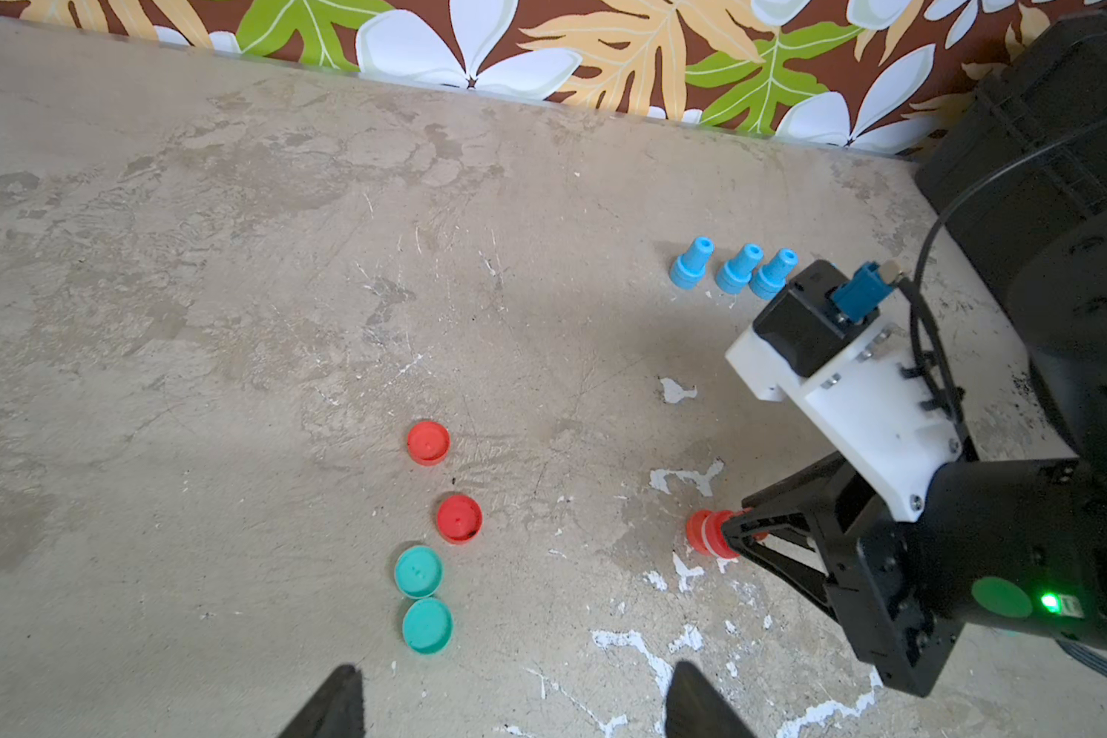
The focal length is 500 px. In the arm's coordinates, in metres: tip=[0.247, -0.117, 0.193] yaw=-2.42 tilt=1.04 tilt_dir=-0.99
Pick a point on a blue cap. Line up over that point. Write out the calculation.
Blue cap: pixel (772, 267)
Going straight down, the gripper lands at: (436, 721)
Offset right in the picture ≈ 0.260 m
Offset up in the picture ≈ 0.316 m
Picture right, in the arm's axes = (cos(yaw), sin(yaw)) = (cos(-2.42), sin(-2.42)) = (-0.751, -0.661)
Picture up, in the arm's axes = (-sin(yaw), cos(yaw)) = (0.661, -0.751)
Move = offset right × picture right + offset up × picture up = 0.260 × (-0.751, -0.661) + 0.316 × (0.661, -0.751) = (0.014, -0.409) m
New position = tip + move = (0.247, -0.117) + (0.014, -0.409) = (0.261, -0.526) m
Length of the move = √(0.014² + (-0.409)²) = 0.409 m
Lined up already (within 0.02 m)? 0.409 ≥ 0.02, so no
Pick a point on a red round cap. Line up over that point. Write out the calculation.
Red round cap: pixel (460, 515)
Going straight down, the gripper lands at: (436, 721)
Offset right in the picture ≈ 0.006 m
Offset up in the picture ≈ 0.097 m
Picture right, in the arm's axes = (cos(yaw), sin(yaw)) = (cos(-2.42), sin(-2.42)) = (-0.751, -0.661)
Picture up, in the arm's axes = (-sin(yaw), cos(yaw)) = (0.661, -0.751)
Move = offset right × picture right + offset up × picture up = 0.006 × (-0.751, -0.661) + 0.097 × (0.661, -0.751) = (0.060, -0.077) m
New position = tip + move = (0.247, -0.117) + (0.060, -0.077) = (0.307, -0.194) m
Length of the move = √(0.060² + (-0.077)²) = 0.098 m
Lined up already (within 0.02 m)? 0.098 ≥ 0.02, so no
